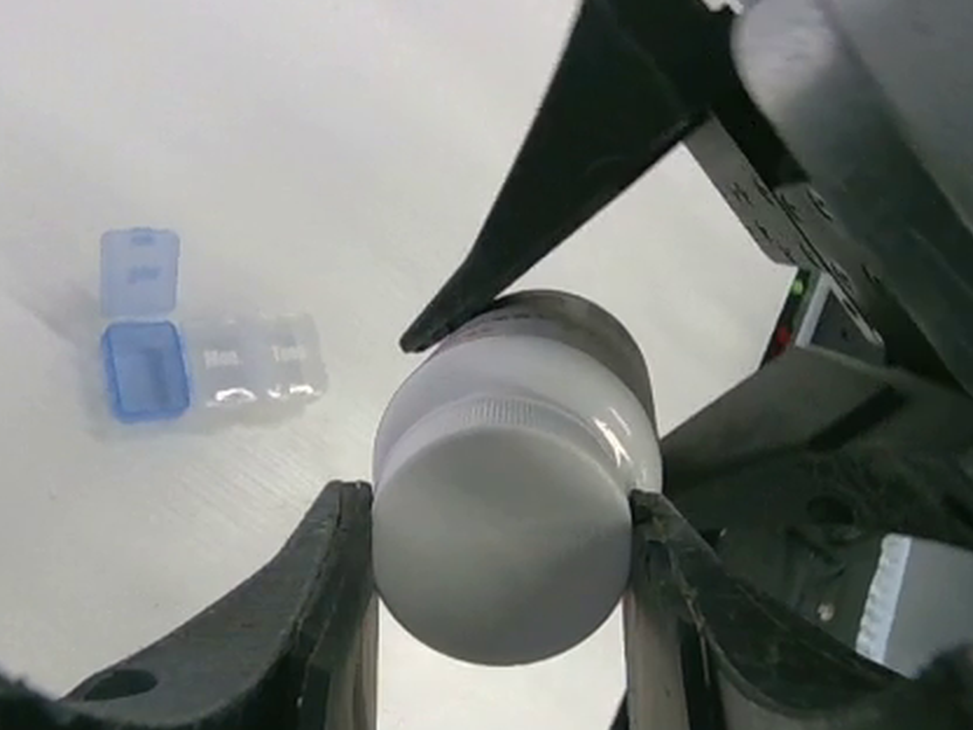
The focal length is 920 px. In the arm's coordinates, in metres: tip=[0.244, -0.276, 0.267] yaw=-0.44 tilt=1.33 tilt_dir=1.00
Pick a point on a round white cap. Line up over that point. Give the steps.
Round white cap: pixel (501, 499)
Spot straight below the gripper: (505, 505)
Error right in the image: about -0.008 m
Error up in the image: about -0.005 m
Image right, in the arm's axes = (cos(yaw), sin(yaw)) = (cos(-0.44), sin(-0.44)) = (0.905, -0.426)
Image up, in the arm's axes = (-sin(yaw), cos(yaw)) = (0.426, 0.905)
Move = error right * image right + error up * image up = -0.008 * (0.905, -0.426) + (-0.005) * (0.426, 0.905) = (-0.009, -0.001) m
New position = tip + move = (0.244, -0.276) + (-0.009, -0.001) = (0.235, -0.277) m
Distance to move = sqrt((-0.009)^2 + (-0.001)^2) = 0.009 m
Already lined up (within 0.02 m)? 0.009 < 0.02, so yes
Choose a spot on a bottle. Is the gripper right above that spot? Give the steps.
Bottle: pixel (515, 445)
Spot straight below the gripper: (505, 505)
Error right in the image: about -0.008 m
Error up in the image: about 0.002 m
Image right, in the arm's axes = (cos(yaw), sin(yaw)) = (cos(-0.44), sin(-0.44)) = (0.905, -0.426)
Image up, in the arm's axes = (-sin(yaw), cos(yaw)) = (0.426, 0.905)
Move = error right * image right + error up * image up = -0.008 * (0.905, -0.426) + 0.002 * (0.426, 0.905) = (-0.006, 0.005) m
New position = tip + move = (0.244, -0.276) + (-0.006, 0.005) = (0.238, -0.271) m
Distance to move = sqrt((-0.006)^2 + 0.005^2) = 0.008 m
Lined up (within 0.02 m)? 0.008 < 0.02, so yes
